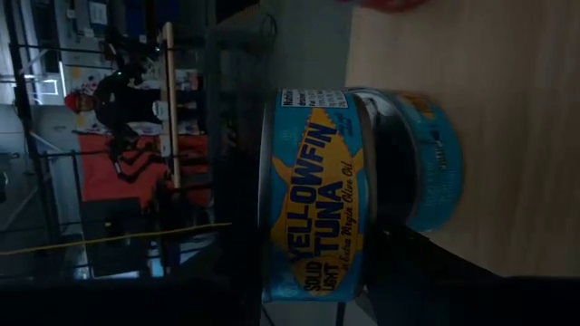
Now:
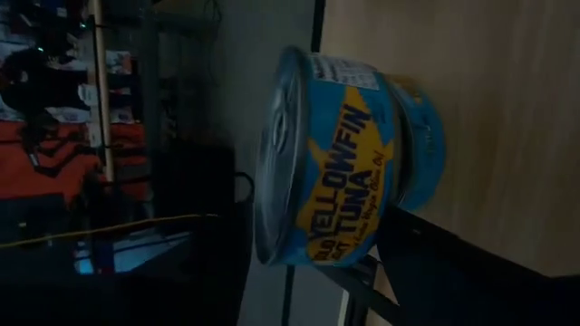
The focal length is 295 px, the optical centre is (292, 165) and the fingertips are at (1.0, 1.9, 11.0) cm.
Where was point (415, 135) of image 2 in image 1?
[420, 150]
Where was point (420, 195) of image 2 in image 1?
[434, 213]
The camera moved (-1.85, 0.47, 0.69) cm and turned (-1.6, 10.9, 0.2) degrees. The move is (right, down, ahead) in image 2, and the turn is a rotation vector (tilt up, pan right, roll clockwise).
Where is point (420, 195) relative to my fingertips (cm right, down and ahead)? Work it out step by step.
Same point in image 1: (434, 213)
Lens distortion: small
Corrected for the turn = (434, 213) rotated by (1.6, -10.9, -0.2) degrees = (370, 201)
Shift in x = 370 − 420 = -50 px
Pixels from centre = 370 − 292 = 78 px
Depth = (focal length × move right − pixels from centre × move ahead) / shift = (295 × (-1.85) − 78 × 0.69) / (-50) = (-545.75 − 53.82) / (-50) = -599.57 / (-50) = 12.0 cm
Right of the camera = (x − centre x) × depth / focal length = (420 − 292) × 12.0 / 295 = 5.2 cm
Down from the camera = (y − centre y) × depth / focal length = (195 − 165) × 12.0 / 295 = 1.2 cm
From the fingertips = (right, down, depth) − fingertips = (5.2, 1.2, 12.0) − (1.0, 1.9, 11.0) = (4.2, -0.7, 1.0) cm
Between the fingers? maybe
